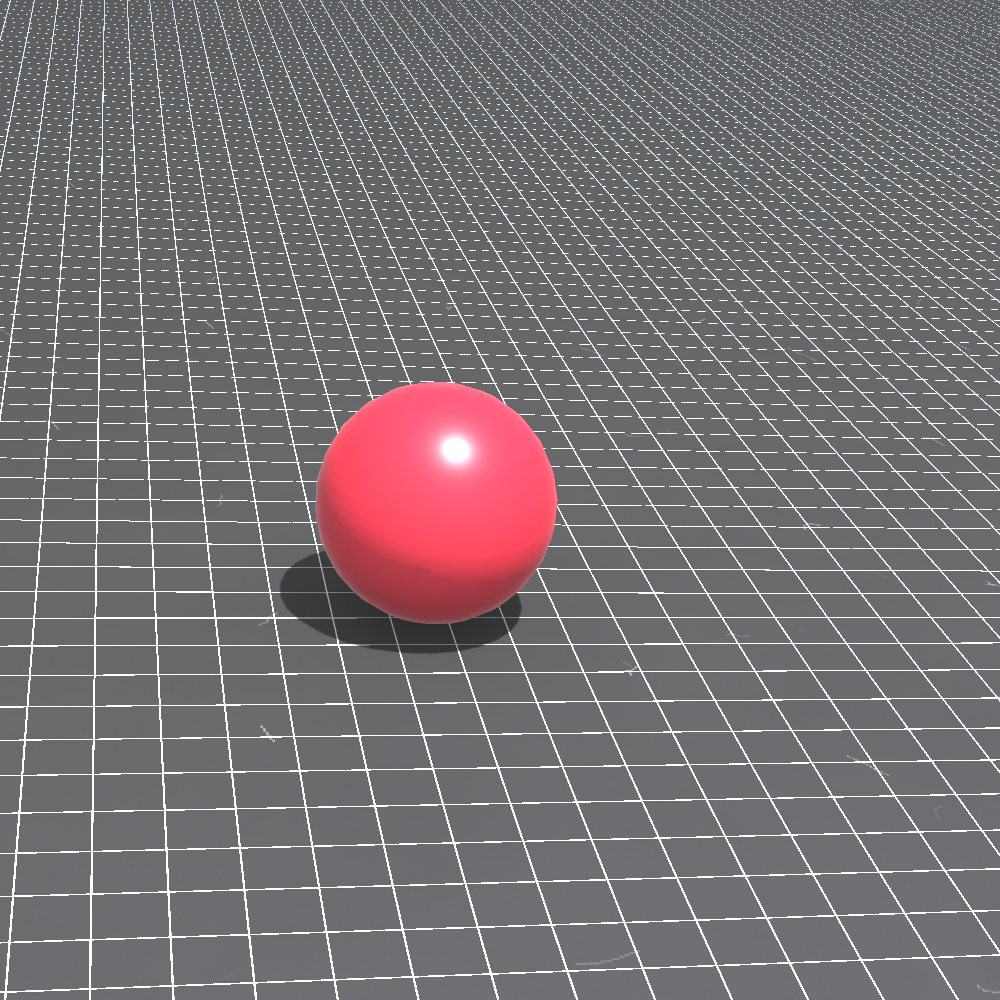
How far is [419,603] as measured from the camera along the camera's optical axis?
1.453 ft

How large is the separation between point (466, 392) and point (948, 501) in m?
0.18

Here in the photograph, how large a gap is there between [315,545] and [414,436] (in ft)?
0.24

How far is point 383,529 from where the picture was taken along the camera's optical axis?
43.4 cm

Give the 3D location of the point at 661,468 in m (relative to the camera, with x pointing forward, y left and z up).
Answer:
(0.569, -0.047, 0.009)

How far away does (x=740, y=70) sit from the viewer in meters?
1.17

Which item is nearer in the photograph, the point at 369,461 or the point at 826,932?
the point at 826,932

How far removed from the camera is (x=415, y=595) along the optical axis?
44.1 cm

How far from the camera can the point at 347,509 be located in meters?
0.44

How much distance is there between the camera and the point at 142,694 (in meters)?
0.42

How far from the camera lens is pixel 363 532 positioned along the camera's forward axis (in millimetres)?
437

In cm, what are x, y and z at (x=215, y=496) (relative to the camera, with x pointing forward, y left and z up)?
(52.2, 7.6, 0.1)

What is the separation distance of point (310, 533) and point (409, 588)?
7.3cm

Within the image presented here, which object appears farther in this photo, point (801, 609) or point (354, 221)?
point (354, 221)

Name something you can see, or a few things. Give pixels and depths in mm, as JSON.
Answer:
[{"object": "ball", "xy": [435, 502], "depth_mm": 431}]

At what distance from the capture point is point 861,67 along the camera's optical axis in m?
1.22

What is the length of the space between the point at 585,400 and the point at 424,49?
580 mm
